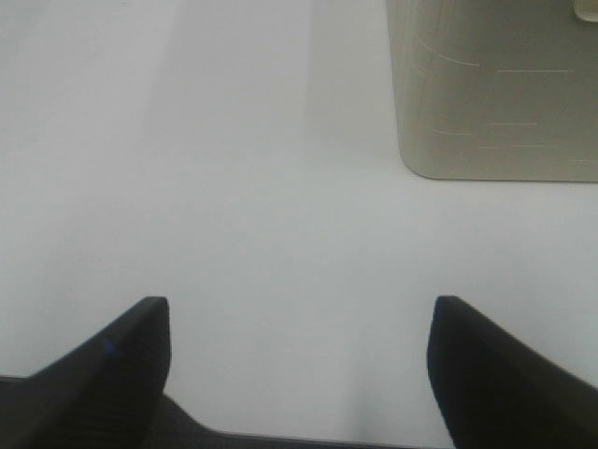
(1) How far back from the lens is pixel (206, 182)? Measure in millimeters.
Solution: ~407 millimeters
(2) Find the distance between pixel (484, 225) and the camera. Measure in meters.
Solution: ~0.379 meters
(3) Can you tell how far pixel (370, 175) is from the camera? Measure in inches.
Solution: ~16.1 inches
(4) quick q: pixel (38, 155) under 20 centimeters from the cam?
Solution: no
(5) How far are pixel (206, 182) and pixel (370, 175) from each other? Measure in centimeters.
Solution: ~14.3 centimeters
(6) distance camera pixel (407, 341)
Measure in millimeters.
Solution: ~328 millimeters
